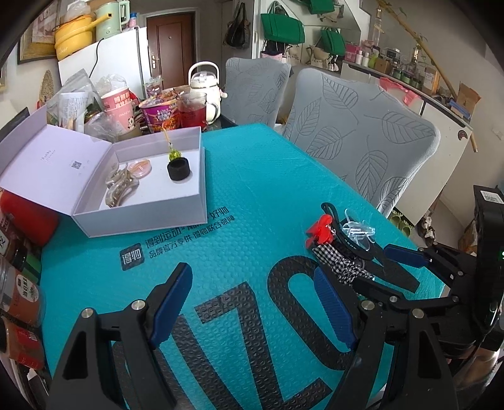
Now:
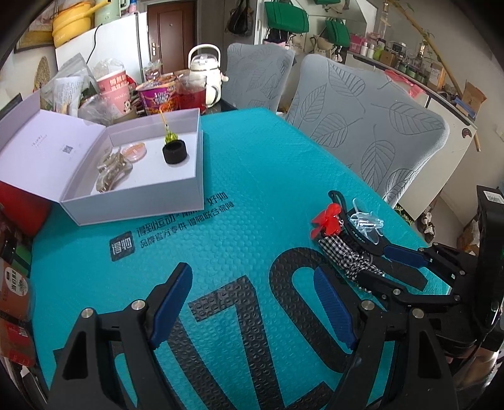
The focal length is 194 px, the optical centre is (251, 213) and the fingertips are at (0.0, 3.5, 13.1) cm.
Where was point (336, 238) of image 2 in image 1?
[329, 246]
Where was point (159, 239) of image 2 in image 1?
[166, 250]
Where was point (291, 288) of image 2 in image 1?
[288, 292]
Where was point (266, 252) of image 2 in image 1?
[264, 260]
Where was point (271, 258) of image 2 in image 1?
[269, 265]
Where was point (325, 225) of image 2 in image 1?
[318, 235]
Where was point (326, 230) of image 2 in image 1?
[319, 239]
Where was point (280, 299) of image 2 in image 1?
[278, 303]
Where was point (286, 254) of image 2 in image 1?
[283, 262]
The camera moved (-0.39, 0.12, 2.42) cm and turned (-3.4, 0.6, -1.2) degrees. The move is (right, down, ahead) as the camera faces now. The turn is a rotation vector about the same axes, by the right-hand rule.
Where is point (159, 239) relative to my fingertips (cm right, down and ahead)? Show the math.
Same point in image 1: (166, 250)
Lens distortion: small
Corrected for the turn = (166, 250) rotated by (3.4, -0.6, 1.2) degrees = (164, 237)
Parallax in x = 164 - 159 = 5 px, too small to triangulate
Depth ~ 22.2 cm
Right of the camera ~ -11.5 cm
Down from the camera ~ 3.3 cm
From the fingertips = (right, down, depth) - fingertips = (-11.5, 3.3, 22.2) - (0.0, 3.5, 13.1) = (-11.5, -0.2, 9.1) cm
Would the fingertips close on that exact spot? no
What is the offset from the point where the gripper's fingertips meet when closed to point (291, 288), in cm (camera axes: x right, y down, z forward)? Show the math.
Same point in image 1: (288, 292)
Lens distortion: small
Corrected for the turn = (288, 292) rotated by (3.4, -0.6, 1.2) degrees = (284, 279)
Parallax in y = 279 - 288 = -9 px, too small to triangulate
Depth ~ 19.5 cm
Right of the camera ~ 4.4 cm
Down from the camera ~ 8.1 cm
From the fingertips = (right, down, depth) - fingertips = (4.4, 8.1, 19.5) - (0.0, 3.5, 13.1) = (4.4, 4.6, 6.4) cm
Would the fingertips close on that exact spot? no
